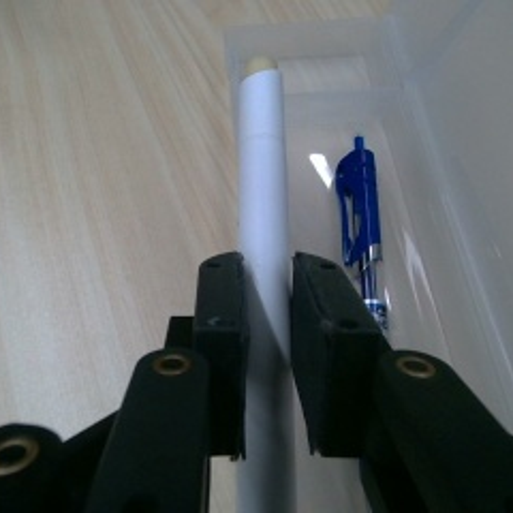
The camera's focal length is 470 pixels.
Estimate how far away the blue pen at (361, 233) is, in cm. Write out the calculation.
Real size ~ 1.3 cm
Edges: (342, 235), (378, 232)
Apparent size = sqrt((378 - 342)**2 + (235 - 232)**2) = 36 px
Distance from the camera = focal length * real size / apparent size = 470 * 1.3 / 36 = 17.0 cm
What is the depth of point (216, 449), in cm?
7.4
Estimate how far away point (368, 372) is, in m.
0.07
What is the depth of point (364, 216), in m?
0.18
